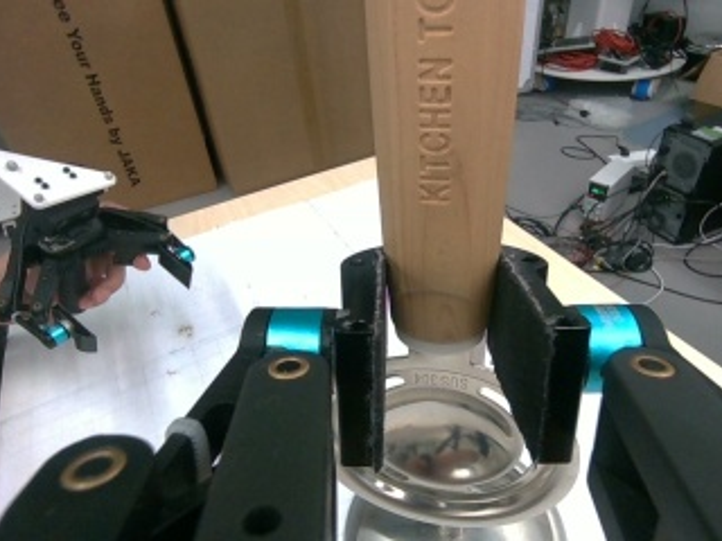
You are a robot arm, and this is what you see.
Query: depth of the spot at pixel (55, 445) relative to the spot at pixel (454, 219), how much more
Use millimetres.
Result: About 334 mm.
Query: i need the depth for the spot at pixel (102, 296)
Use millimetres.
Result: About 447 mm.
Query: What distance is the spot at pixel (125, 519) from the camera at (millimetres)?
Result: About 45 mm.
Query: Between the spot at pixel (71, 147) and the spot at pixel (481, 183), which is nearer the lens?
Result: The spot at pixel (481, 183).
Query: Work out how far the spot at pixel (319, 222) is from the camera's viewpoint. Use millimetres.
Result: About 658 mm.
